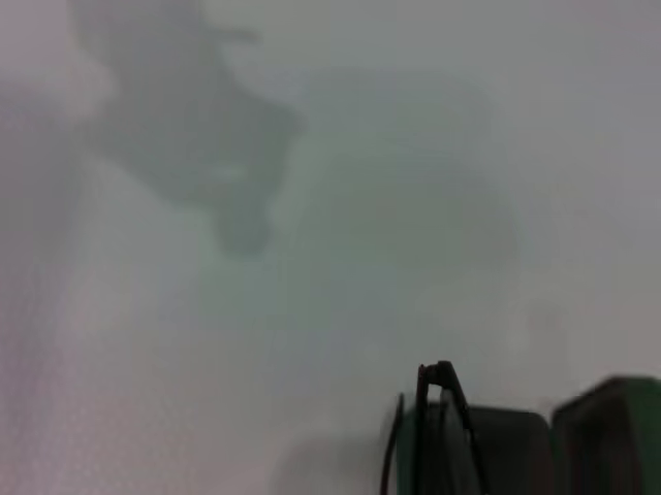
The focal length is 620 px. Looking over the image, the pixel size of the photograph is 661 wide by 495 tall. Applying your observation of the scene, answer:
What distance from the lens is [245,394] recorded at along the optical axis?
218mm

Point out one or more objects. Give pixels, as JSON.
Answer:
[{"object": "black glasses", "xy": [436, 397]}, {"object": "green glasses case", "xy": [609, 432]}]

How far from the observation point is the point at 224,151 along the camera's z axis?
0.256 meters

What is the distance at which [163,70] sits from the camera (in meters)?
0.262

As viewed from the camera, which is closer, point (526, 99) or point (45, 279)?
point (45, 279)

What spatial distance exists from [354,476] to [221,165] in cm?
12.9

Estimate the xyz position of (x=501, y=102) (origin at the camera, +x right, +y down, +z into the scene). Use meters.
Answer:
(0.088, -0.079, 0.339)

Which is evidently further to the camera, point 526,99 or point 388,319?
point 526,99

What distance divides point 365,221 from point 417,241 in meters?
0.026

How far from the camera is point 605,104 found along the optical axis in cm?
37.4

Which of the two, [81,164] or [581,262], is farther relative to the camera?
[581,262]

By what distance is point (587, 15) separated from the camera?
15.96 inches

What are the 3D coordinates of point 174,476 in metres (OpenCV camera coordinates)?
(-0.051, 0.072, 0.198)

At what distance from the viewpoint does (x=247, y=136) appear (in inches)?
10.36

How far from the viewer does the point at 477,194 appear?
0.301 m

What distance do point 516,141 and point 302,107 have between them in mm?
120

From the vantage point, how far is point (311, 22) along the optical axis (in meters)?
0.310
